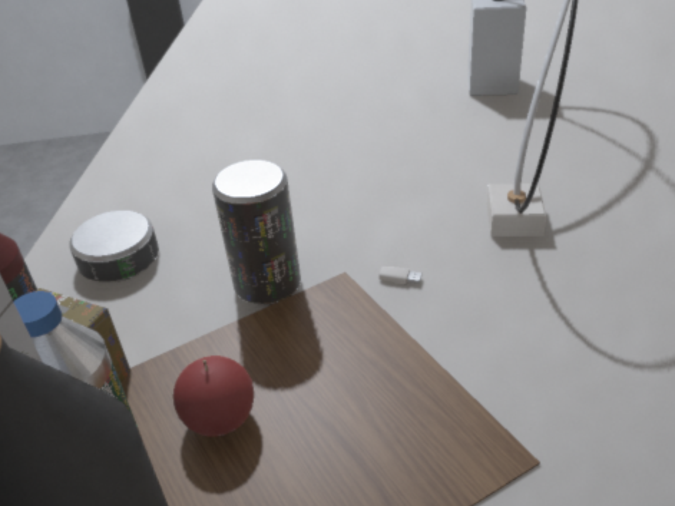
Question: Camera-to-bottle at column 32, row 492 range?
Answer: 23.3 cm

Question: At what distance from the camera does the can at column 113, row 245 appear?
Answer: 71.9 cm

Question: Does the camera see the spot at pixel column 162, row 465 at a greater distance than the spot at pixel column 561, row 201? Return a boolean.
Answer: False

